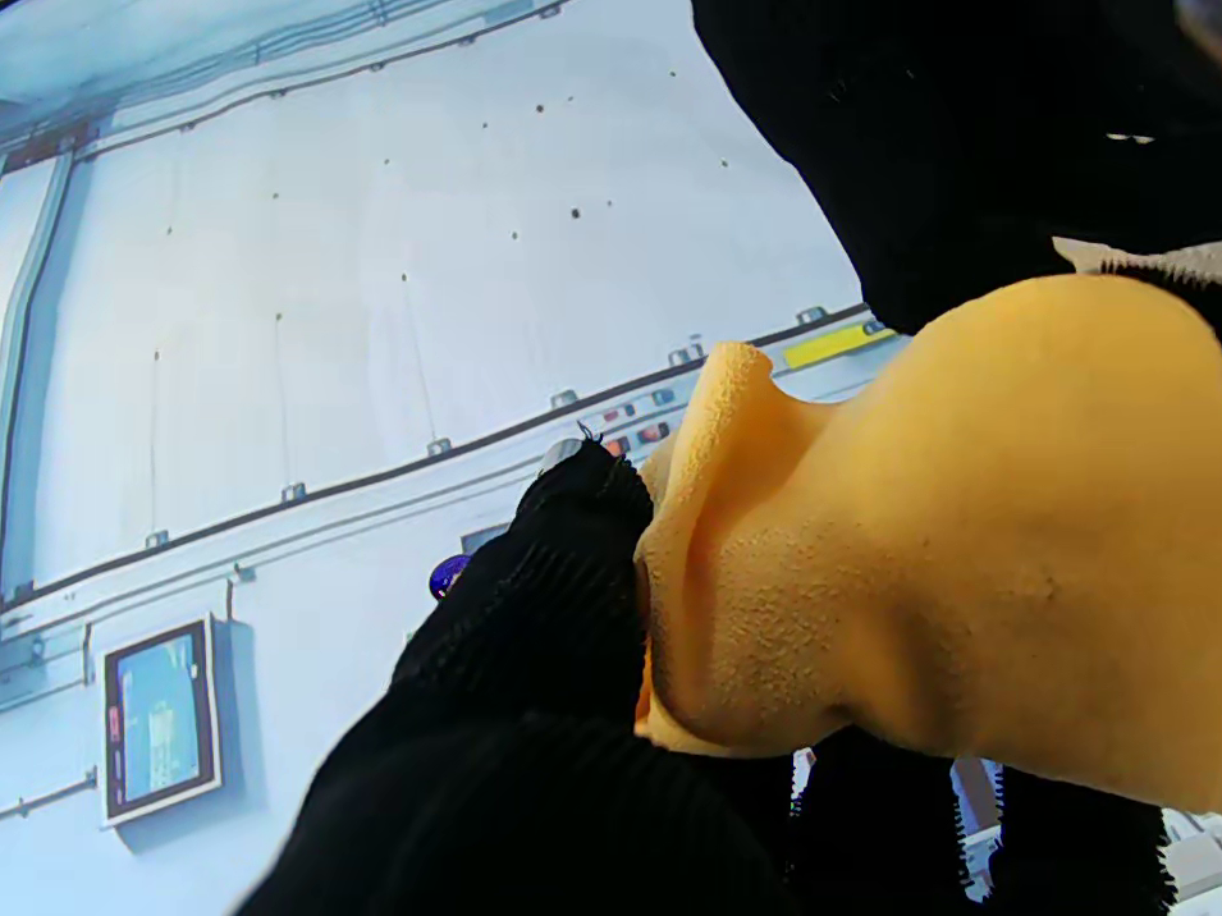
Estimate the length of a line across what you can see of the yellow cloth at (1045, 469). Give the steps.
Physical size ~ 5.7 cm
Edges: (1000, 761), (1075, 275)
Apparent size = sqrt((1075 - 1000)**2 + (761 - 275)**2) = 492 px
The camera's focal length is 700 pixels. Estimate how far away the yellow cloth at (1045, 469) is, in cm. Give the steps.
Depth = focal length * physical size / apparent size = 700 * 5.7 / 492 = 8.1 cm
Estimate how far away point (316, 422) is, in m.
0.52
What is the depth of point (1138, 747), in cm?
7.9
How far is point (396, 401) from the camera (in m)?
0.52
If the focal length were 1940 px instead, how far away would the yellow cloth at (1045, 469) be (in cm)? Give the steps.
Depth = focal length * physical size / apparent size = 1940 * 5.7 / 492 = 22.5 cm
